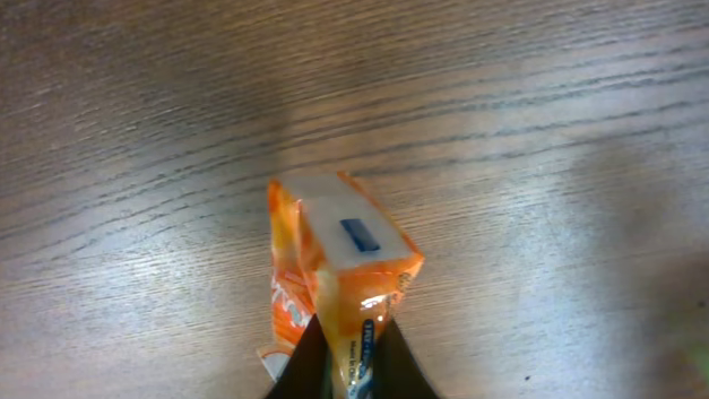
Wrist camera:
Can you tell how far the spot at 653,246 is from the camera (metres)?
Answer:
The depth is 0.18 metres.
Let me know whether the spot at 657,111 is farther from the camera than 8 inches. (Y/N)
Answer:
N
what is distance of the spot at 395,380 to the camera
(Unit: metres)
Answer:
Depth: 0.06 metres.
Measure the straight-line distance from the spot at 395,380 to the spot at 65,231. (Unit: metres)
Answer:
Looks like 0.16 metres.
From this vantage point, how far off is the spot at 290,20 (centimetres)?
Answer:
About 12 centimetres from the camera.
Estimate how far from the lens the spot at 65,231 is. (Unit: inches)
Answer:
It's roughly 6 inches from the lens.
